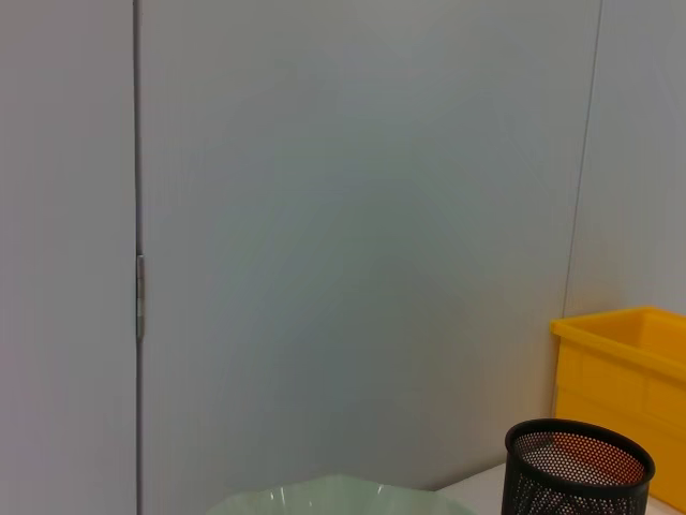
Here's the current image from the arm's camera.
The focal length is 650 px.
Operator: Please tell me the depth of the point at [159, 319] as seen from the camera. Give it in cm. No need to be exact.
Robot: Maybe 36 cm.
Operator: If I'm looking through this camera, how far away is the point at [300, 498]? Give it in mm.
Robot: About 415 mm from the camera.
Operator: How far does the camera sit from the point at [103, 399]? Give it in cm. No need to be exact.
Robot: The point at [103, 399] sits about 35 cm away.
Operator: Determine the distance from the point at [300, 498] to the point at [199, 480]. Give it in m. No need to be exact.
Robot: They're about 0.06 m apart.
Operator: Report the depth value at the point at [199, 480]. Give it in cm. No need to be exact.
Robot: Approximately 40 cm.
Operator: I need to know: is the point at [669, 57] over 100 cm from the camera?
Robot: No
